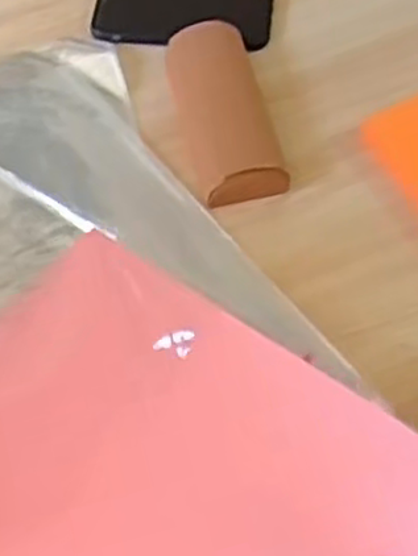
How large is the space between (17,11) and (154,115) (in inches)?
7.39

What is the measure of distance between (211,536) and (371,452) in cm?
9.8

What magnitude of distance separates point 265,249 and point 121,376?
16.9 cm

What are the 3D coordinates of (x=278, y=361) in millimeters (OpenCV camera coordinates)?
(39, 48, 471)

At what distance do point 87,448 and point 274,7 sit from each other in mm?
460

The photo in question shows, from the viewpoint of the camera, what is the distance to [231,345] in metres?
0.48

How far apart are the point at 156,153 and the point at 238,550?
33.3 cm

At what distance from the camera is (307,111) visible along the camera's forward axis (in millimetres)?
680

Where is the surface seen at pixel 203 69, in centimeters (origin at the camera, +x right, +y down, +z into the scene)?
(-0.5, -16.4, 69.2)

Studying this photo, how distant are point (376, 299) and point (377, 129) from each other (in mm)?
154

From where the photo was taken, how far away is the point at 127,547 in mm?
449

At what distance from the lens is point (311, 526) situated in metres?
0.43

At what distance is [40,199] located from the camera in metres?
0.62

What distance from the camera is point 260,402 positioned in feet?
1.53

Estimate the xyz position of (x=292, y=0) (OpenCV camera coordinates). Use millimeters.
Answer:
(71, -237, 762)

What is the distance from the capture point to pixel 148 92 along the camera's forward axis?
2.287 feet

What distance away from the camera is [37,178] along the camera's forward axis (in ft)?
2.15

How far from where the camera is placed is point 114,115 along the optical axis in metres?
0.68
